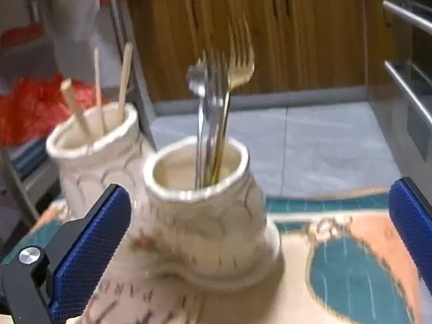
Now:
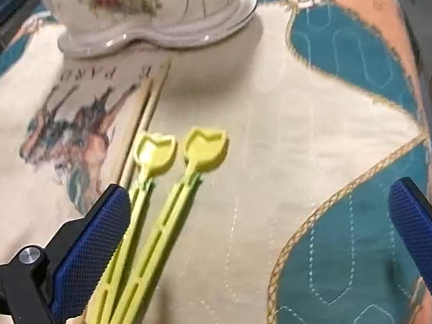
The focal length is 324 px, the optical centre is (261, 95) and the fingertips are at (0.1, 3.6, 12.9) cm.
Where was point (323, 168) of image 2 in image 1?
out of view
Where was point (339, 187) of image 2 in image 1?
out of view
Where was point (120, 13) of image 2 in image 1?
[157, 254]
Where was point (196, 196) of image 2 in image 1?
out of view
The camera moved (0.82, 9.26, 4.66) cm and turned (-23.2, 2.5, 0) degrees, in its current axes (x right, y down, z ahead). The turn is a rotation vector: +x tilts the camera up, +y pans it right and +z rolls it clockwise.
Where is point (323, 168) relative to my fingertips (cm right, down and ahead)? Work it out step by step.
Match in image 1: out of view, so can't triangulate
Depth ≈ 16.7 cm
Right of the camera = (x − centre x) × depth / focal length = (323 − 261) × 16.7 / 324 = 3.2 cm
Down from the camera = (y − centre y) × depth / focal length = (168 − 95) × 16.7 / 324 = 3.8 cm
From the fingertips = (right, down, depth) − fingertips = (3.2, 3.8, 16.7) − (0.1, 3.6, 12.9) = (3.1, 0.2, 3.8) cm
Between the fingers? no
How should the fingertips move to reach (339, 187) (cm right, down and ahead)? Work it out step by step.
Match in image 1: out of view, so can't triangulate
Depth ≈ 15.7 cm
Right of the camera ≈ 4.0 cm
Down from the camera ≈ 4.7 cm
From the fingertips = (right, down, depth) − fingertips = (4.0, 4.7, 15.7) − (0.1, 3.6, 12.9) = (3.9, 1.1, 2.8) cm
Between the fingers? no
